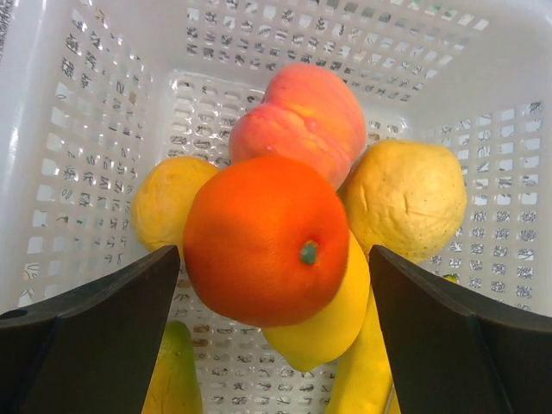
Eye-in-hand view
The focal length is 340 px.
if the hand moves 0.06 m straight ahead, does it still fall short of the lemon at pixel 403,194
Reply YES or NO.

NO

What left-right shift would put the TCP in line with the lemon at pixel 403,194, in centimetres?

Approximately 7.1 cm to the right.

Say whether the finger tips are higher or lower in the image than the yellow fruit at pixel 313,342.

The finger tips are higher in the image.

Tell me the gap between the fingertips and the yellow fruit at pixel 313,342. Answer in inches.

2.1 in, roughly.

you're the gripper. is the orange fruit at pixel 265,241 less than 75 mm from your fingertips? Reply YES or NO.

YES

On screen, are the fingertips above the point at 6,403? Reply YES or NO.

YES.

